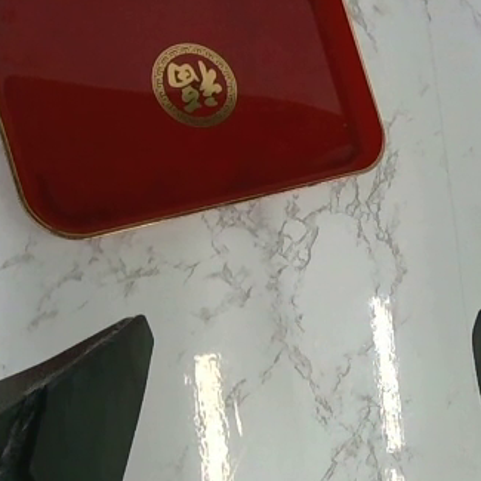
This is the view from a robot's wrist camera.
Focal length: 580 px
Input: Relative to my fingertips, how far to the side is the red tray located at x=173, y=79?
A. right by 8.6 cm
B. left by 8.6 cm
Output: B. left by 8.6 cm
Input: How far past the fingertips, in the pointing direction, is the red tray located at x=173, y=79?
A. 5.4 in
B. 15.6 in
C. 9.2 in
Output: C. 9.2 in
